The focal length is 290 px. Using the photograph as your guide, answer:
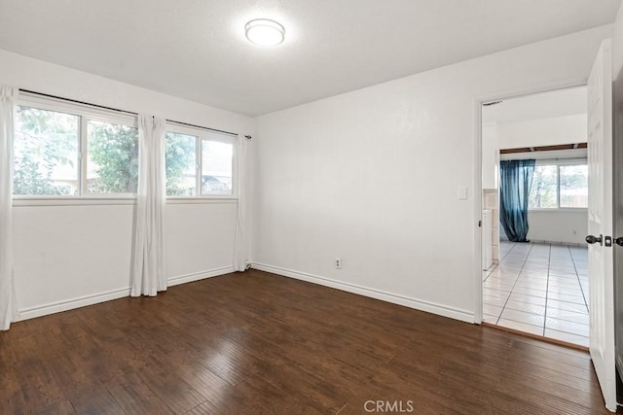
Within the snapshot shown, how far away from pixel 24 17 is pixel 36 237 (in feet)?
6.40

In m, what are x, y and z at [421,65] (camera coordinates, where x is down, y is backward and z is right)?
(-1.44, -2.98, 1.11)

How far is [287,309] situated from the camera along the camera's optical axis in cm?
316

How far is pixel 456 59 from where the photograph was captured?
2850 mm

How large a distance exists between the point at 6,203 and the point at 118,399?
221cm

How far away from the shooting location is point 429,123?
3.11m

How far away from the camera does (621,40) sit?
79.2 inches

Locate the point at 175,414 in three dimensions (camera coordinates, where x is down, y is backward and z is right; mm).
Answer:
(1132, -1607, -742)

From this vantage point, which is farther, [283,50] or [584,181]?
[584,181]

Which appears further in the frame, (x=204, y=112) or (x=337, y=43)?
(x=204, y=112)

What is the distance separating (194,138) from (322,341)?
3.37 m

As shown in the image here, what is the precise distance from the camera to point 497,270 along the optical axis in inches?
191

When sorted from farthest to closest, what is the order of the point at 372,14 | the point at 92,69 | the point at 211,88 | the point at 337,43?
the point at 211,88, the point at 92,69, the point at 337,43, the point at 372,14

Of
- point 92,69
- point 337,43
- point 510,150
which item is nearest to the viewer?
point 337,43

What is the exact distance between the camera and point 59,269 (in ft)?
10.1

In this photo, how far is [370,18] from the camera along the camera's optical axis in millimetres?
2217

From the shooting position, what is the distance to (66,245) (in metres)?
3.11

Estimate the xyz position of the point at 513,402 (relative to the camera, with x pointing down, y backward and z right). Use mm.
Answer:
(1136, -1709, 1173)

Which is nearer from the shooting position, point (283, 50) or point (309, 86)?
point (283, 50)

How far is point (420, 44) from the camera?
257 centimetres

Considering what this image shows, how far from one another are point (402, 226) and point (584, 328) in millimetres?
1828

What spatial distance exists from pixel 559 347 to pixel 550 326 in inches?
17.0

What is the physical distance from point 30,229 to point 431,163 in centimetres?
408
